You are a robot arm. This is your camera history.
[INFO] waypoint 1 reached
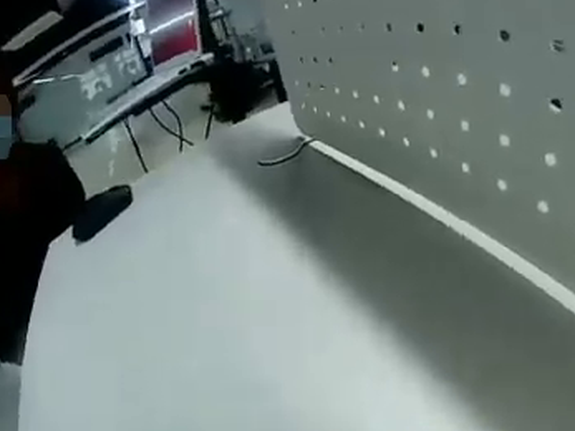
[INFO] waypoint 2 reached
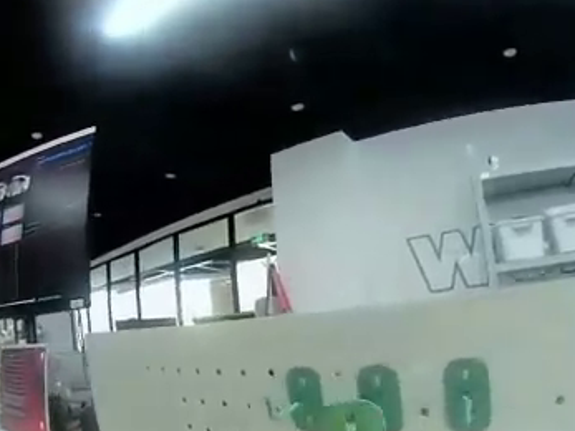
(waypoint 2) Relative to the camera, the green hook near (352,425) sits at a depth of 104 mm.
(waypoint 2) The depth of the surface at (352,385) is 188 mm.
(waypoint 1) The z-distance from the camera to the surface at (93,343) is 238 mm.
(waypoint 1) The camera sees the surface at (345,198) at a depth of 276 mm.
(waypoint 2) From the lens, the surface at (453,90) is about 2388 mm away.
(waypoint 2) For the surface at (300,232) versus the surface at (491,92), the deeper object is the surface at (300,232).
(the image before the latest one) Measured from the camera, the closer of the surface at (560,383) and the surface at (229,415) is the surface at (560,383).
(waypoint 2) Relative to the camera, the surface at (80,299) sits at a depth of 532 mm.
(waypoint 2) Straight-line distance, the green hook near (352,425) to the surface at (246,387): 146 mm.
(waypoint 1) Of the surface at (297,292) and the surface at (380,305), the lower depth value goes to the surface at (380,305).
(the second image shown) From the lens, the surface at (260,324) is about 232 mm away.
